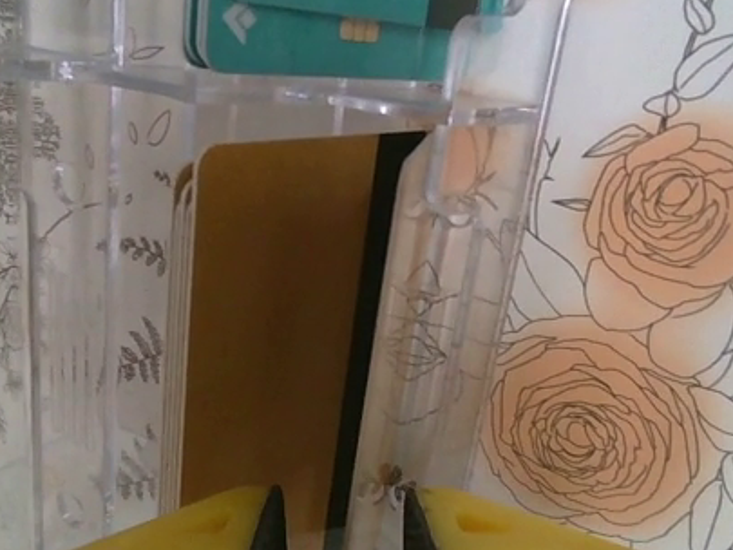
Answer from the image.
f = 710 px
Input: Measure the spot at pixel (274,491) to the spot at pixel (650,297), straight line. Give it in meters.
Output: About 0.068 m.
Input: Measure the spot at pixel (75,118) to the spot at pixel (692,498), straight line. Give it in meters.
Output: About 0.155 m.
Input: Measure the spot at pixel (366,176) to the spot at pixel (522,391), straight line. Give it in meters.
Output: About 0.051 m.
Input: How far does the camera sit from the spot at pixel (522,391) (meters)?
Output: Close to 0.131 m.
